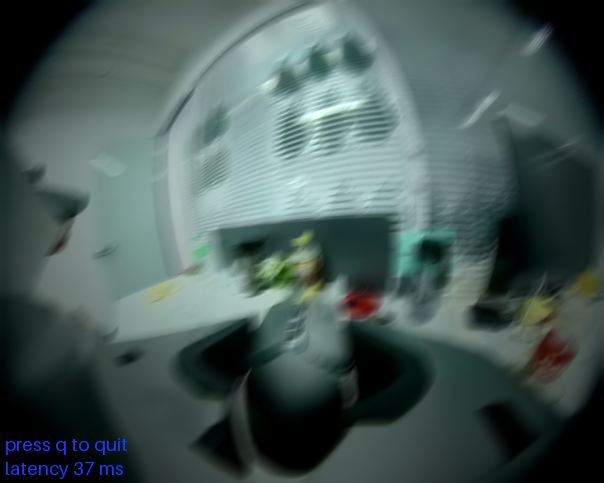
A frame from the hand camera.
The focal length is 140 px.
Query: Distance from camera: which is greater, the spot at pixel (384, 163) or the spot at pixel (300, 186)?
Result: The spot at pixel (300, 186).
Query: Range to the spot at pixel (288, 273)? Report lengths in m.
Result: Approx. 0.404m.
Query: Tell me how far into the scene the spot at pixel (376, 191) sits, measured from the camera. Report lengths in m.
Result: Approx. 0.377m.
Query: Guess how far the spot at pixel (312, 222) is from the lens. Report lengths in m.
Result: Approx. 0.422m.
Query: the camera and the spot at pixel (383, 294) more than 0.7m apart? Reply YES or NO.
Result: NO.
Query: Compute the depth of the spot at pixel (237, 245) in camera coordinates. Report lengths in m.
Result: Approx. 0.441m.
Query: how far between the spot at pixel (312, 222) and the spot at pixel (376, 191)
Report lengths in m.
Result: Approx. 0.210m.
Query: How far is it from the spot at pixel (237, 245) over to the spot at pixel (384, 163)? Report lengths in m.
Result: Approx. 0.520m.
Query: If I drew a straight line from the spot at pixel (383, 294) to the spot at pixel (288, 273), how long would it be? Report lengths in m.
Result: Approx. 0.285m.
